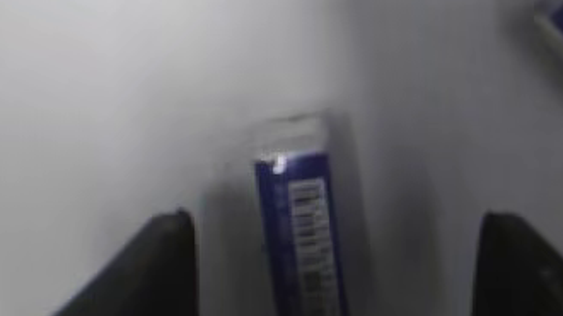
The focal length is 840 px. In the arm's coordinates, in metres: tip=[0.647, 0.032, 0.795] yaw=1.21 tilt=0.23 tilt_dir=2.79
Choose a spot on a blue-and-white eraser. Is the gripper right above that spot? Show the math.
Blue-and-white eraser: pixel (307, 303)
Where the gripper would land: (334, 282)
Error right in the picture ≈ -0.004 m
Error up in the picture ≈ -0.003 m
Picture right, in the arm's axes = (cos(yaw), sin(yaw)) = (cos(1.21), sin(1.21)) = (0.353, 0.936)
Picture up, in the arm's axes = (-sin(yaw), cos(yaw)) = (-0.936, 0.353)
Move = error right × picture right + error up × picture up = -0.004 × (0.353, 0.936) + (-0.003) × (-0.936, 0.353) = (0.001, -0.005) m
Target = tip + move = (0.647, 0.032) + (0.001, -0.005) = (0.648, 0.027) m
Length of the move = √(0.001² + (-0.005)²) = 0.005 m
Lined up (within 0.02 m)? 0.005 < 0.02, so yes
